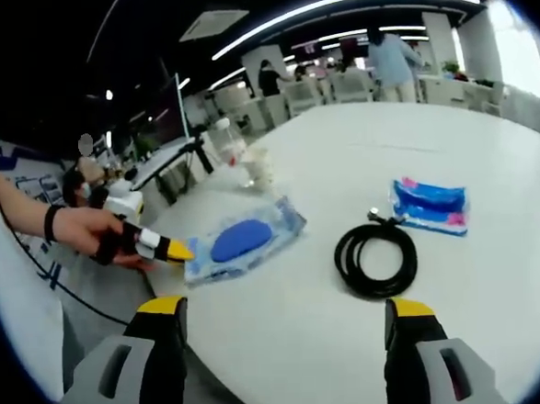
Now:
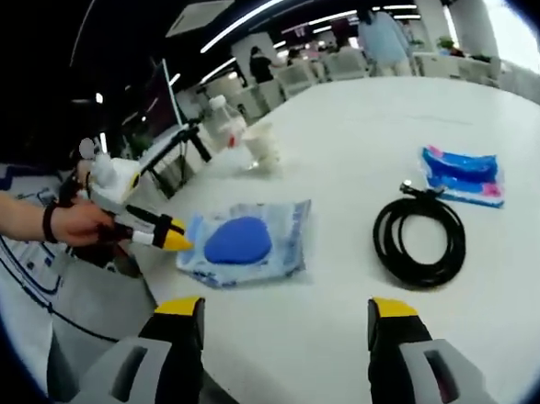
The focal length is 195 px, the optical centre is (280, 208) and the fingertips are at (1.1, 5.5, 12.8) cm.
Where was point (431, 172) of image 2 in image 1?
[400, 202]
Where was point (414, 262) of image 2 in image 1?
[368, 278]
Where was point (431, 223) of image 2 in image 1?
[390, 246]
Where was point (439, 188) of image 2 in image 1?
[401, 217]
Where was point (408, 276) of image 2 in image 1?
[363, 289]
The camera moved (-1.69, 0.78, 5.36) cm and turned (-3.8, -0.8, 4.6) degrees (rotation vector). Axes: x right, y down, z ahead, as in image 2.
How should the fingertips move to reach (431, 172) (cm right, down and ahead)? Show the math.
In image 1: (400, 202)
Lens distortion: too large to triangulate
Depth by eye ≈ 19.7 cm
Right of the camera ≈ 19.9 cm
Down from the camera ≈ -4.8 cm
Offset = (right, down, depth) − fingertips = (19.9, -4.8, 19.7) − (1.1, 5.5, 12.8) = (18.8, -10.3, 6.9) cm
Is that point where the fingertips would close? no
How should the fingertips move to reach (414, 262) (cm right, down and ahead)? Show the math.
In image 1: (368, 278)
Lens distortion: too large to triangulate
Depth by eye ≈ 14.1 cm
Right of the camera ≈ 12.0 cm
Down from the camera ≈ 4.8 cm
Offset = (right, down, depth) − fingertips = (12.0, 4.8, 14.1) − (1.1, 5.5, 12.8) = (10.9, -0.7, 1.3) cm
Is that point where the fingertips would close? no
